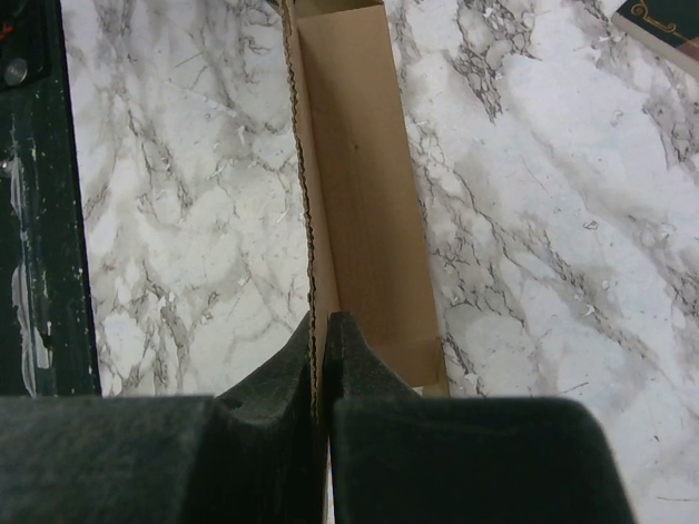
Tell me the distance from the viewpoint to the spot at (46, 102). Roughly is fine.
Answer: Around 45 centimeters
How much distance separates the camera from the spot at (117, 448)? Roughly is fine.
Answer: Around 3 centimeters
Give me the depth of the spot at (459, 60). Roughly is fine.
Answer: Around 34 centimeters
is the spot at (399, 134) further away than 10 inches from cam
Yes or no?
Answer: No
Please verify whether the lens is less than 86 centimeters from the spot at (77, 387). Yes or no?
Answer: Yes
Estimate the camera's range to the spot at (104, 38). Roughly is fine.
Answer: Around 44 centimeters
